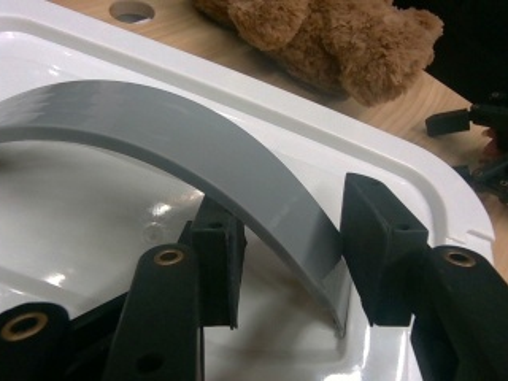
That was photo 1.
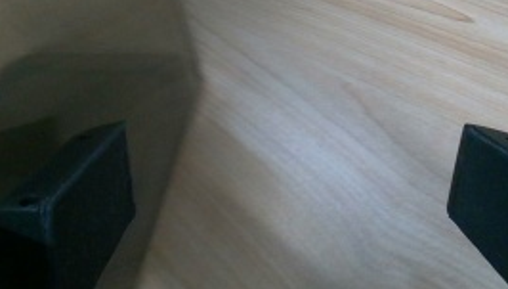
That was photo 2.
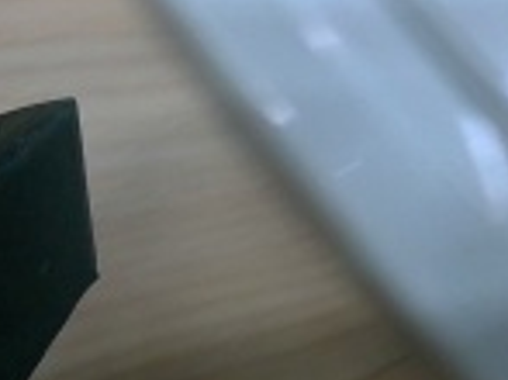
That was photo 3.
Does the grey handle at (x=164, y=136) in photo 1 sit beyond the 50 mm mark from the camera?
Yes
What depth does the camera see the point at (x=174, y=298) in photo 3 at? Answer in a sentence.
The point at (x=174, y=298) in photo 3 lies at roughly 128 mm from the camera.
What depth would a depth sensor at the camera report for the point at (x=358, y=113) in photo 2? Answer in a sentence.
The point at (x=358, y=113) in photo 2 appears at a camera distance of 164 mm.
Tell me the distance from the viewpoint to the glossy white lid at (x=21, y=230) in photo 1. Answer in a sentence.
The distance from the camera to the glossy white lid at (x=21, y=230) in photo 1 comes out to 126 mm.
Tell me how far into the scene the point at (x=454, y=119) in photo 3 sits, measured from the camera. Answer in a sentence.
The distance between the lens and the point at (x=454, y=119) in photo 3 is 136 mm.
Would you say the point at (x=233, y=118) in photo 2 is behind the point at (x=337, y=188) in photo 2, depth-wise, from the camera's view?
Yes
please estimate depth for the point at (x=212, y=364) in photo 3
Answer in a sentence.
The distance between the lens and the point at (x=212, y=364) in photo 3 is 125 mm.
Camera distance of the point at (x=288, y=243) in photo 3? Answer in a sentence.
The depth of the point at (x=288, y=243) in photo 3 is 130 mm.
